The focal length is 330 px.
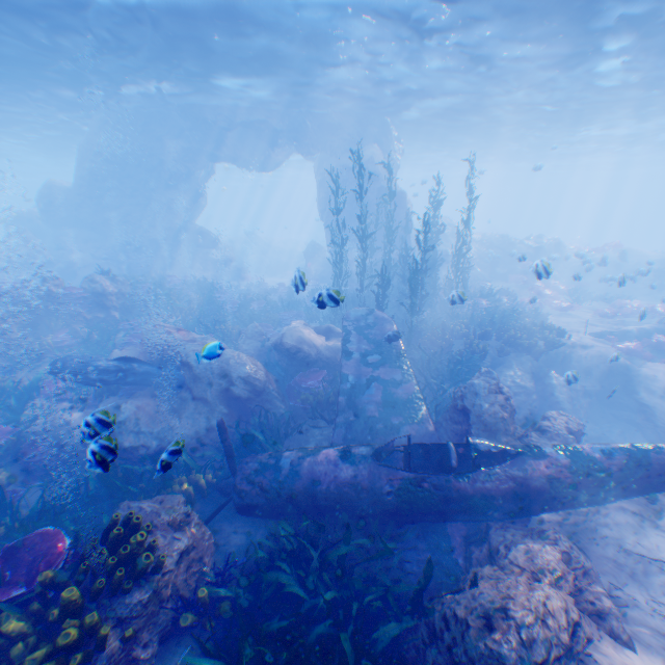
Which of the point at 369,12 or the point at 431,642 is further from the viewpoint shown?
the point at 369,12

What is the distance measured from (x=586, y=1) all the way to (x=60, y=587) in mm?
20395

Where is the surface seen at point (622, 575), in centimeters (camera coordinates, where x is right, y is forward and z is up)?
(465, 532, -388)

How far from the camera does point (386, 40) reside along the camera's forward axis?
13.8 m

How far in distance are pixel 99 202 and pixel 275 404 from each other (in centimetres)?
2626

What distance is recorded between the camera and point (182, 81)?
18047 mm

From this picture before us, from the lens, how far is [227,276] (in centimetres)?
2917

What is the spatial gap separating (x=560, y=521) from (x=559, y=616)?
281 centimetres

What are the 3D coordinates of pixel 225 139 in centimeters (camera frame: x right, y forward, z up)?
(-773, 2412, 1398)

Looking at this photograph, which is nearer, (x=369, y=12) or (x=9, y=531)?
(x=9, y=531)

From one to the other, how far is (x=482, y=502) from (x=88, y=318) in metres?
16.6

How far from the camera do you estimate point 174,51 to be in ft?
48.3

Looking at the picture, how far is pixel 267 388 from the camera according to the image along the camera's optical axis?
1052 cm

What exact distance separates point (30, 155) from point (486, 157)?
56074mm

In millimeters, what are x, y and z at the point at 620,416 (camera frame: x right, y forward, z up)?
(11572, 13344, -3357)

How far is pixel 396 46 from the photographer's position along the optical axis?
1434 cm

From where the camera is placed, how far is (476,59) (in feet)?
51.2

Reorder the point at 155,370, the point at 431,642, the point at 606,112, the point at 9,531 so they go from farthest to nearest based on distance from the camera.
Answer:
the point at 606,112 > the point at 155,370 > the point at 9,531 > the point at 431,642

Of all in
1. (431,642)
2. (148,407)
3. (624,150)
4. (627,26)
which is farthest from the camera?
(624,150)

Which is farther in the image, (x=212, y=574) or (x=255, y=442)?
(x=255, y=442)

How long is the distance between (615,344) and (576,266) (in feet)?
52.3

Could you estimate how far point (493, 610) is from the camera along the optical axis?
13.3 ft

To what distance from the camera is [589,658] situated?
4102mm
